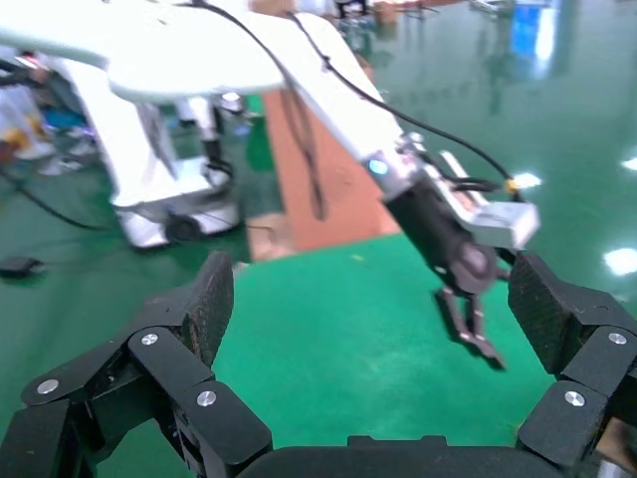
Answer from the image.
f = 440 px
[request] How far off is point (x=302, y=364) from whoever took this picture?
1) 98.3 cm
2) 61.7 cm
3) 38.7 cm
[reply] 2
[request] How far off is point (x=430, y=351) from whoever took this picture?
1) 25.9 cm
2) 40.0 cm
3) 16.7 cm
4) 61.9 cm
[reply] 4
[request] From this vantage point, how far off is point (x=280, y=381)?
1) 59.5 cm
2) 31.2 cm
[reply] 1
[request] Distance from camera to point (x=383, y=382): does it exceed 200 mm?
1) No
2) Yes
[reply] 2
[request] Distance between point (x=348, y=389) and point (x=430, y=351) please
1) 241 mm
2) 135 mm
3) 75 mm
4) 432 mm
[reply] 2
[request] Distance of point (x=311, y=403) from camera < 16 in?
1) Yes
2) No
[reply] 2
